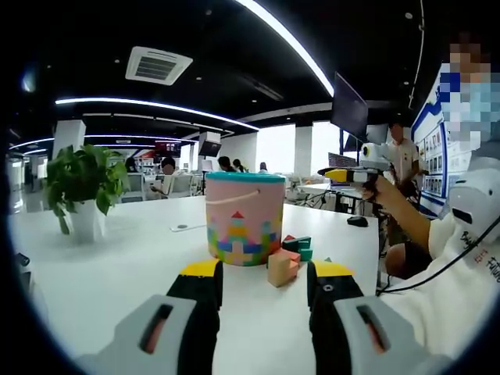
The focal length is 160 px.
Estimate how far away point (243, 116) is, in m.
4.99
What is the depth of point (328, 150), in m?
4.41
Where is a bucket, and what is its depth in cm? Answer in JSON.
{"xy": [244, 201], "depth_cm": 32.3}
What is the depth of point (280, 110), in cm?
440.3
